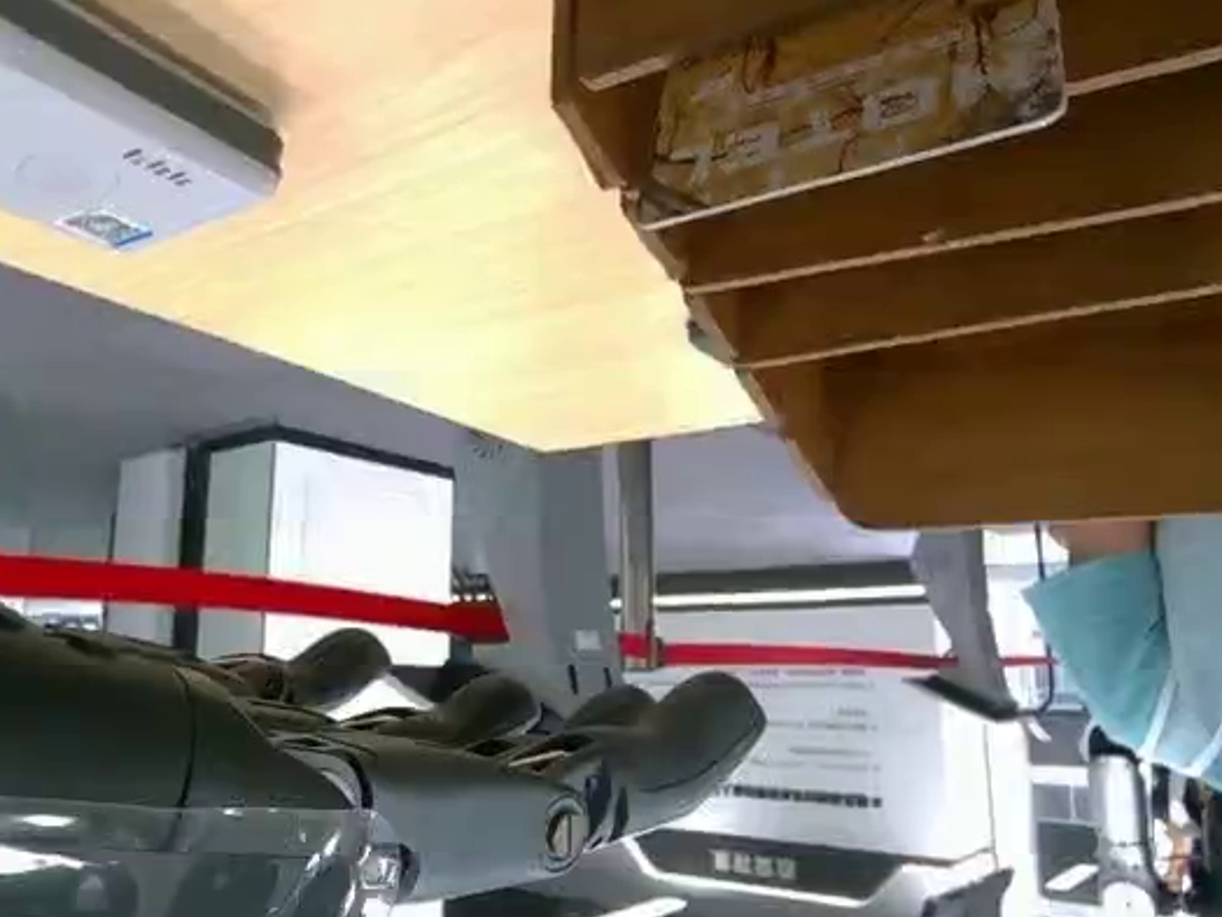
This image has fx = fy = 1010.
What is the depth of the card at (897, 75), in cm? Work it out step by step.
True size ≈ 5.3 cm
Opposite edges: (657, 140), (1058, 32)
Size in pixels = √((1058 − 657)² + (140 − 32)²) = 415 px
Depth = focal length × true size / size in pixels = 1010 × 5.3 / 415 = 12.9 cm
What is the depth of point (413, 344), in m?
0.519
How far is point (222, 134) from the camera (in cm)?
30.1
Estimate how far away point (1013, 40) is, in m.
0.124
